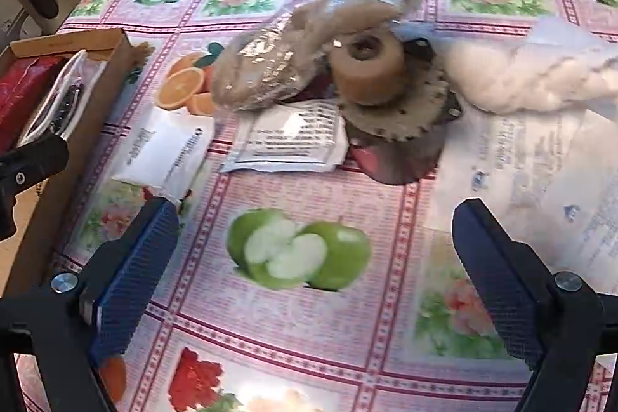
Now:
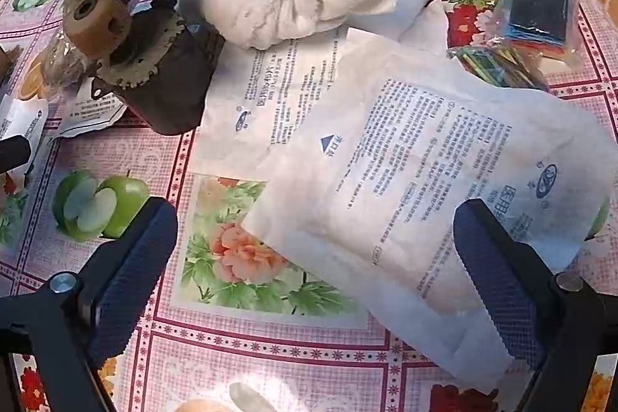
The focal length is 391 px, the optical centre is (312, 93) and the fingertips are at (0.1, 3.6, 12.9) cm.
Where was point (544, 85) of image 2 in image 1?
out of view
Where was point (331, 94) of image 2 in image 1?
[568, 167]
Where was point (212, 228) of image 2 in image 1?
[447, 283]
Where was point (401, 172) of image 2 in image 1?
out of view
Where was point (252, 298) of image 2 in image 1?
[488, 349]
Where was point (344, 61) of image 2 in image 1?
[577, 138]
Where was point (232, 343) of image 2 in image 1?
[467, 391]
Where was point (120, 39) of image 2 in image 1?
[399, 89]
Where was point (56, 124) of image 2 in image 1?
[225, 148]
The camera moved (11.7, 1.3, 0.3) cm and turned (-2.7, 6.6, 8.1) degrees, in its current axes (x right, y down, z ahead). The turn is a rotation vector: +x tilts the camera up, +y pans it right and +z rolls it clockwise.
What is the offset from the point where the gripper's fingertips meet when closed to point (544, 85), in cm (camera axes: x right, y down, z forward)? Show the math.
Match in image 1: out of view, so can't triangulate
Estimated depth ≈ 17.2 cm
Right of the camera ≈ 11.7 cm
Down from the camera ≈ -0.4 cm
Offset = (right, down, depth) − fingertips = (11.7, -0.4, 17.2) − (0.1, 3.6, 12.9) = (11.6, -4.0, 4.3) cm
Between the fingers? no
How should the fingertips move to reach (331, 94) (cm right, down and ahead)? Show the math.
Match in image 1: (568, 167)
Lens distortion: too large to triangulate
Estimated depth ≈ 20.0 cm
Right of the camera = (x − centre x) × depth ÷ focal length = (331 − 312) × 20.0 ÷ 391 = 1.0 cm
Down from the camera = (y − centre y) × depth ÷ focal length = (94 − 93) × 20.0 ÷ 391 = 0.1 cm
Offset = (right, down, depth) − fingertips = (1.0, 0.1, 20.0) − (0.1, 3.6, 12.9) = (0.9, -3.5, 7.1) cm
Between the fingers? no
